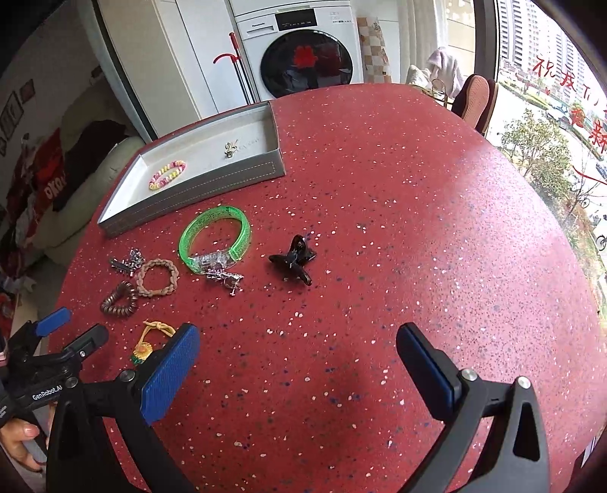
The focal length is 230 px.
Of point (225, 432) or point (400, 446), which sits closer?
point (400, 446)

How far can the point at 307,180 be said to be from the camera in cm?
24.6

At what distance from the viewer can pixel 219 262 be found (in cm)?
19.1

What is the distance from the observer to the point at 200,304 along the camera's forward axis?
184mm

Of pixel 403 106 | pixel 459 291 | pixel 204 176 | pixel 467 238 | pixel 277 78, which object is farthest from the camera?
pixel 277 78

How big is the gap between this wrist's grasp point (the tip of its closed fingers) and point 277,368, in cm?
4.3

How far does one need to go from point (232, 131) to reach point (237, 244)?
0.29 m

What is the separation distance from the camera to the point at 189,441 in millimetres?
119

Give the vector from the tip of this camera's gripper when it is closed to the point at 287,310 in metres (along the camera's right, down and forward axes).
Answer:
(-0.008, 0.001, 0.039)

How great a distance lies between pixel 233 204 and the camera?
0.814 feet

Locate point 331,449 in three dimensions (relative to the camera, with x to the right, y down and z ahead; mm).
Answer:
(21, 119, 108)

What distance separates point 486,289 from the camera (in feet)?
0.46

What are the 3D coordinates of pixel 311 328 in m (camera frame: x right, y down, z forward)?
(0.010, 0.048, 0.157)

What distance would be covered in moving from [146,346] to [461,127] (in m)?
0.52

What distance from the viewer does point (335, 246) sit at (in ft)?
0.63

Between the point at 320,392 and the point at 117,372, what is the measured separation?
0.20 meters

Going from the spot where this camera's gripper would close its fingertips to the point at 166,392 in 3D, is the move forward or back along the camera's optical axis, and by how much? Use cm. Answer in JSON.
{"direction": "back", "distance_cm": 6.1}

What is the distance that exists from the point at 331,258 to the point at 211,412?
0.15 meters

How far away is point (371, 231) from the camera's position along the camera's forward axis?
19.3 centimetres

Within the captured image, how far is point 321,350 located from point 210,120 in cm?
42.2

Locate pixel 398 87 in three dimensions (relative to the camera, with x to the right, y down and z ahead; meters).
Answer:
(0.239, -0.403, 0.401)

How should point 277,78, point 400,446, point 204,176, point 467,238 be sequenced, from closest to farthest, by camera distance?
point 400,446 < point 467,238 < point 204,176 < point 277,78

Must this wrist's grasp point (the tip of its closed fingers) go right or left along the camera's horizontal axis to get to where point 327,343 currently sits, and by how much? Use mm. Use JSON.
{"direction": "right", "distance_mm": 20}

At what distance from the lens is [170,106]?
2.612 feet

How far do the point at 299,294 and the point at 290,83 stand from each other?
128.7cm

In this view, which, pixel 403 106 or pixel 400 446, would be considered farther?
pixel 403 106

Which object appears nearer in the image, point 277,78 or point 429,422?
point 429,422
